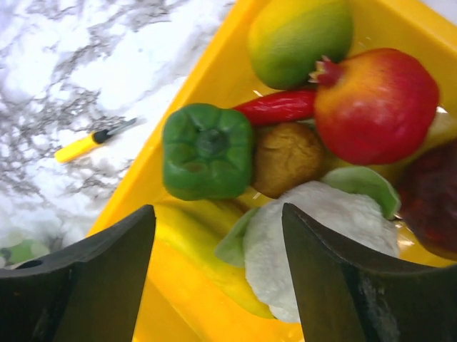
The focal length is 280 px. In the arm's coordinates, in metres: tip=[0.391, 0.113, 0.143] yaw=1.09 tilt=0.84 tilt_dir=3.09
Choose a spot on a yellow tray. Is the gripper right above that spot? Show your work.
Yellow tray: pixel (184, 308)
Going straight down, the gripper lands at: (265, 186)
Offset right in the picture ≈ -0.114 m
Offset up in the picture ≈ -0.161 m
Picture right, in the arm's axes = (cos(yaw), sin(yaw)) = (cos(1.09), sin(1.09)) = (0.462, 0.887)
Picture up, in the arm's axes = (-sin(yaw), cos(yaw)) = (-0.887, 0.462)
Move = offset right × picture right + offset up × picture up = -0.114 × (0.462, 0.887) + (-0.161) × (-0.887, 0.462) = (0.090, -0.175) m
Target = tip + move = (0.391, 0.113) + (0.090, -0.175) = (0.481, -0.062) m
Length of the move = √(0.090² + (-0.175)²) = 0.197 m
Lined up (within 0.02 m)? 0.197 ≥ 0.02, so no
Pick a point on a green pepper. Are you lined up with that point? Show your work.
Green pepper: pixel (208, 139)
Going straight down, the gripper lands at: (265, 186)
Offset right in the picture ≈ -0.027 m
Offset up in the picture ≈ 0.038 m
Picture right, in the arm's axes = (cos(yaw), sin(yaw)) = (cos(1.09), sin(1.09)) = (0.462, 0.887)
Picture up, in the arm's axes = (-sin(yaw), cos(yaw)) = (-0.887, 0.462)
Move = offset right × picture right + offset up × picture up = -0.027 × (0.462, 0.887) + 0.038 × (-0.887, 0.462) = (-0.046, -0.006) m
Target = tip + move = (0.391, 0.113) + (-0.046, -0.006) = (0.345, 0.107) m
Length of the move = √((-0.046)² + (-0.006)²) = 0.046 m
Lined up (within 0.02 m)? 0.046 ≥ 0.02, so no
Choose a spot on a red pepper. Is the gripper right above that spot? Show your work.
Red pepper: pixel (286, 106)
Going straight down, the gripper lands at: (265, 186)
Offset right in the picture ≈ 0.013 m
Offset up in the picture ≈ 0.062 m
Picture right, in the arm's axes = (cos(yaw), sin(yaw)) = (cos(1.09), sin(1.09)) = (0.462, 0.887)
Picture up, in the arm's axes = (-sin(yaw), cos(yaw)) = (-0.887, 0.462)
Move = offset right × picture right + offset up × picture up = 0.013 × (0.462, 0.887) + 0.062 × (-0.887, 0.462) = (-0.049, 0.040) m
Target = tip + move = (0.391, 0.113) + (-0.049, 0.040) = (0.342, 0.153) m
Length of the move = √((-0.049)² + 0.040²) = 0.063 m
Lined up (within 0.02 m)? 0.063 ≥ 0.02, so no
